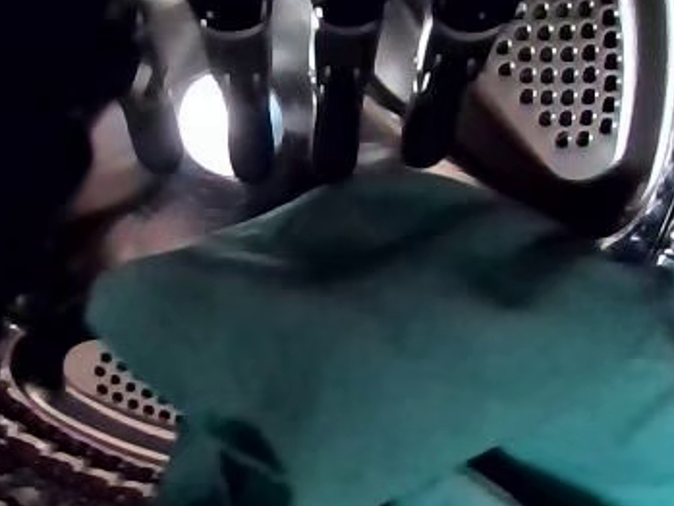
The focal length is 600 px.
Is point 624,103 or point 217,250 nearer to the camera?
point 217,250

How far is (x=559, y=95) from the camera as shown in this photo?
0.44 m

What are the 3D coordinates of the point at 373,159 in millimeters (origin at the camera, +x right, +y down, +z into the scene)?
(10, -25, 167)

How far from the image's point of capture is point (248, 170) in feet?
0.48

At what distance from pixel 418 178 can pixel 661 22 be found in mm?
332

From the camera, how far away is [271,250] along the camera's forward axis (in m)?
0.15

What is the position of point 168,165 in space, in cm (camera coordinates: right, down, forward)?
(-5.1, -2.6, 18.6)

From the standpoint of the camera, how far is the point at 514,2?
10.4 centimetres

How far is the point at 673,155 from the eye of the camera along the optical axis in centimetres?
41.1

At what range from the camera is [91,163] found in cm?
7.8

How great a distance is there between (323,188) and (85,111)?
9.3 centimetres

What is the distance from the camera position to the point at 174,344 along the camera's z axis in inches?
5.22

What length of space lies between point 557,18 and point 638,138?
10.0cm

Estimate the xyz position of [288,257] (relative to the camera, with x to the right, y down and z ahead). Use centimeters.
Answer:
(-1.2, 0.1, 14.4)

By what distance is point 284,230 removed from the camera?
15.2 cm

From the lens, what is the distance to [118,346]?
13.9cm

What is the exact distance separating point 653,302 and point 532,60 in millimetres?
340

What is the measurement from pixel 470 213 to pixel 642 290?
1.72 inches

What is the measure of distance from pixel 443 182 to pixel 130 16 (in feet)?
0.33

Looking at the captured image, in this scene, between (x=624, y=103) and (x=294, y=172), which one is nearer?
(x=294, y=172)
